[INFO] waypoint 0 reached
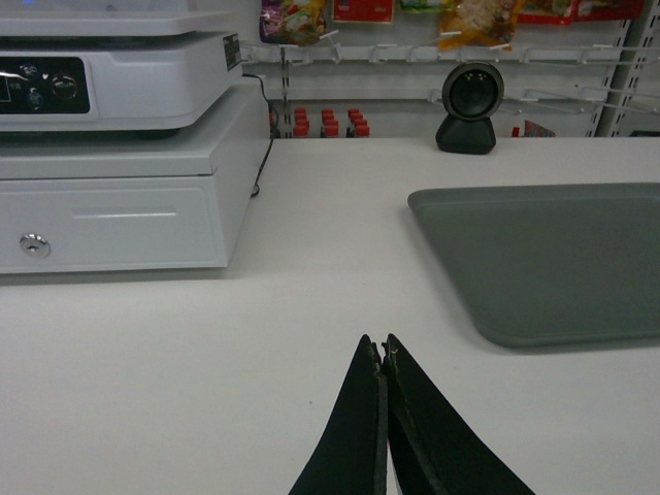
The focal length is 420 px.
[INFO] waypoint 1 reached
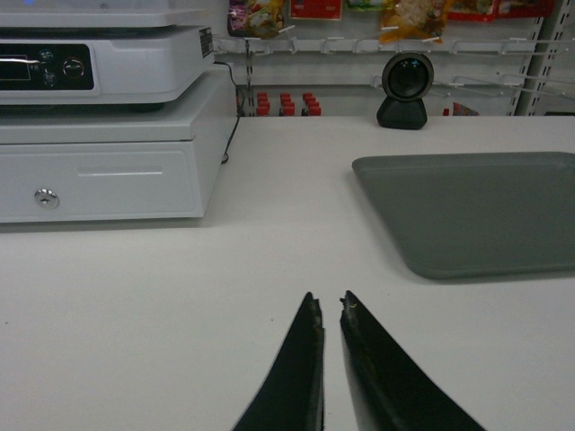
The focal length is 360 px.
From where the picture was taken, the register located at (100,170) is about 337 millimeters away.
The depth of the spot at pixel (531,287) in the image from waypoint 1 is 301 millimeters.
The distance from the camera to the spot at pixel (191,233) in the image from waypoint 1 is 373 millimeters.
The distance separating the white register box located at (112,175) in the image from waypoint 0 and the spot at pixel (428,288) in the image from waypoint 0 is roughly 258 millimeters.
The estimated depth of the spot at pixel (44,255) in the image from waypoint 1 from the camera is 338 millimeters.
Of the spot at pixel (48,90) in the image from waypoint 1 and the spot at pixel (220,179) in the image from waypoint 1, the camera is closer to the spot at pixel (48,90) in the image from waypoint 1.
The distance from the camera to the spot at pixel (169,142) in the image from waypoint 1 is 331 millimeters.
